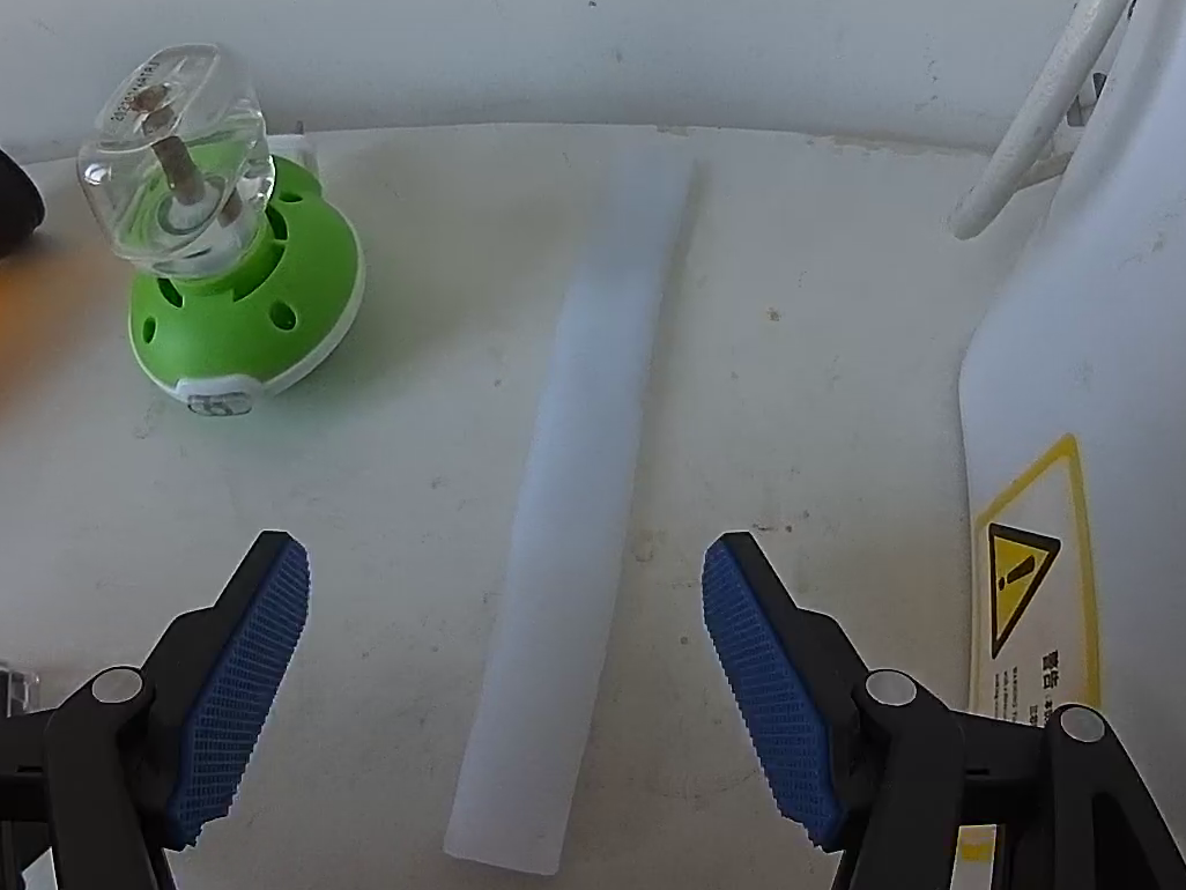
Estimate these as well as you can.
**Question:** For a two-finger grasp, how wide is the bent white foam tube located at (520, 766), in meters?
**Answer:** 0.024 meters

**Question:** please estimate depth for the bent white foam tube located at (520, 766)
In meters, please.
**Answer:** 0.126 meters

